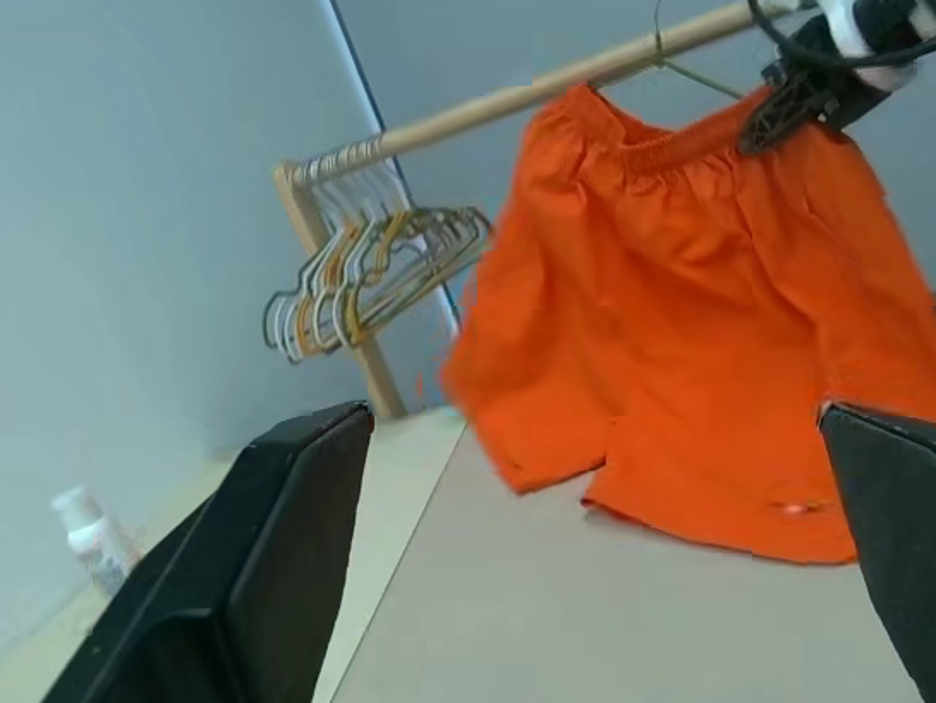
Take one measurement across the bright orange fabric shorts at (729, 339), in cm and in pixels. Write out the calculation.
Real size ≈ 27.4 cm
Edge pixels: (674, 534), (786, 144)
Size in pixels = sqrt((786 - 674)^2 + (534 - 144)^2) = 406 px
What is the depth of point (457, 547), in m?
0.530
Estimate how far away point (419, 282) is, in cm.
78.3
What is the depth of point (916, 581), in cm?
8.0
